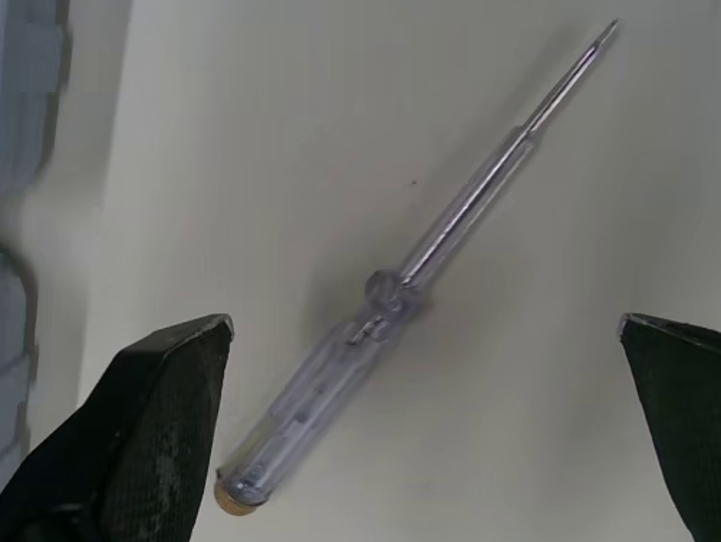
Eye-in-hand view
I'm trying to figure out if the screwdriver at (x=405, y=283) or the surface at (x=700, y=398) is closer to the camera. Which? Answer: It looks like the surface at (x=700, y=398) is nearer.
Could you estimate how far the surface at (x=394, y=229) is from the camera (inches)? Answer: The depth is 4.7 inches.
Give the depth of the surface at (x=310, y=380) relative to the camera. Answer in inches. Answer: The camera is 5.2 inches from the surface at (x=310, y=380).
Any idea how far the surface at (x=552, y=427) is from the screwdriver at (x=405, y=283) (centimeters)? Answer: Around 4.3 centimeters, point to point.
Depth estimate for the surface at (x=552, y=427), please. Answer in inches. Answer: 4.6 inches.
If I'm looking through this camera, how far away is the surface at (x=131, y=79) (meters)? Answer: The depth is 0.121 meters.
